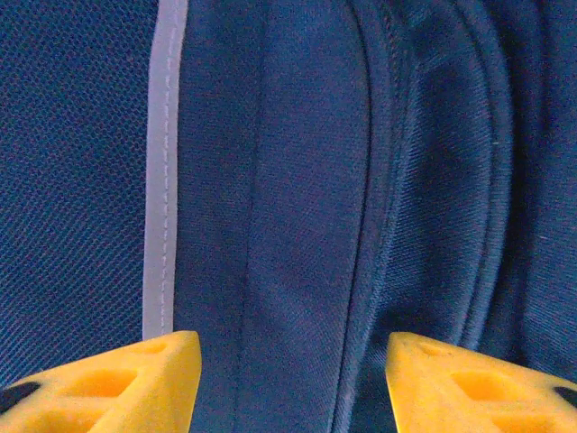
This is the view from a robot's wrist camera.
I'm wondering how far point 329,162 is from point 442,375. Use cm.
5.0
Quick one: depth of point 121,320 in cm?
10.5
How far from the camera would you say point 119,358 is in cm?
7.2
I want to know how far point 355,143 is from the camera. Use cm.
8.0
Say how far point 289,172 is from point 119,358. Use cm.
5.7
